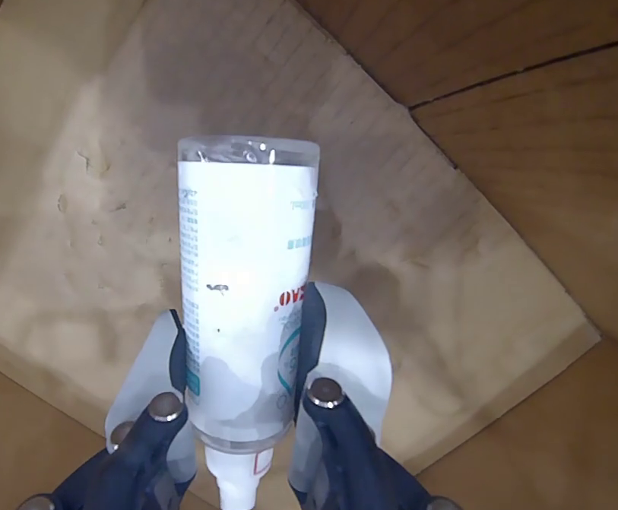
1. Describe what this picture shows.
A gripper with two grey-and-dark fingers holds an upside-down clear bottle with a white label above a brown, cardboard-like surface.
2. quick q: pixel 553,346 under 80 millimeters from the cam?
no
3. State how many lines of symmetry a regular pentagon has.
A regular pentagon has five lines of symmetry.
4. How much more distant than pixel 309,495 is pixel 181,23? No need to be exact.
54 millimeters.
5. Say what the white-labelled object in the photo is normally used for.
holding and dispensing a liquid
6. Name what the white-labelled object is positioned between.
the two gripper fingers
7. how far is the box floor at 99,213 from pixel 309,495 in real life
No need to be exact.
About 137 millimeters.
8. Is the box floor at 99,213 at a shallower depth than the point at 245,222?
no
